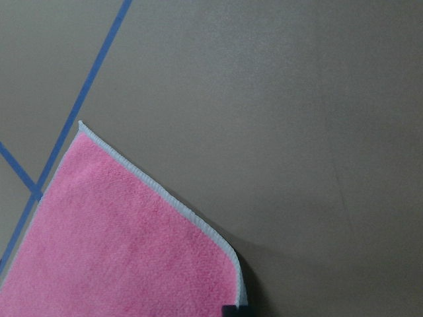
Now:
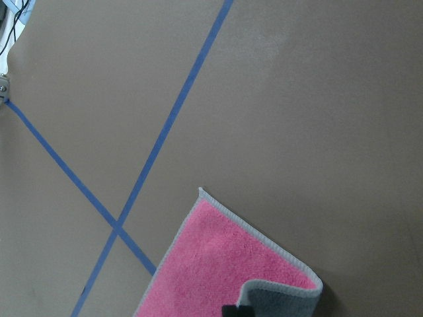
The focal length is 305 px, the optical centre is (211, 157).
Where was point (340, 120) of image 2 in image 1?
[268, 55]
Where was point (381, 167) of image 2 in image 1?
[308, 103]
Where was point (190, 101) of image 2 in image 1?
[117, 46]
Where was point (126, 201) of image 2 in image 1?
[46, 162]
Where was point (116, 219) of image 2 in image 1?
[35, 182]
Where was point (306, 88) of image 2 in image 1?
[235, 22]
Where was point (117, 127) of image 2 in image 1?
[42, 80]
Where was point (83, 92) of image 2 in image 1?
[9, 45]
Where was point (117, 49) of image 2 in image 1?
out of view
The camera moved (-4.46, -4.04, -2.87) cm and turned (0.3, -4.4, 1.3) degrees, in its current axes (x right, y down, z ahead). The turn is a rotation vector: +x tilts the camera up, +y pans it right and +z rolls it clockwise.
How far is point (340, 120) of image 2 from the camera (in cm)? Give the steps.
Same point in image 1: (268, 55)
Lens distortion: small
Without the rotation = (268, 55) rotated by (-0.3, 4.4, -1.3) degrees = (290, 53)
Parallax in y = 53 - 120 = -67 px
Pixels from centre = 53 - 157 = -104 px
Depth = (focal length × move down - pixels from centre × move ahead) / parallax = (305 × (-4.04) - (-104) × (-2.87)) / (-67) = (-1232.2 - 298.48) / (-67) = -1530.68 / (-67) = 22.8 cm
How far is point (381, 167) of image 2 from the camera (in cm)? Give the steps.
Same point in image 1: (308, 103)
Lens distortion: small
Without the rotation = (308, 103) rotated by (-0.3, 4.4, -1.3) degrees = (333, 101)
Parallax in y = 101 - 167 = -66 px
Pixels from centre = 101 - 157 = -56 px
Depth = (focal length × move down - pixels from centre × move ahead) / parallax = (305 × (-4.04) - (-56) × (-2.87)) / (-66) = (-1232.2 - 160.72) / (-66) = -1392.92 / (-66) = 21.1 cm
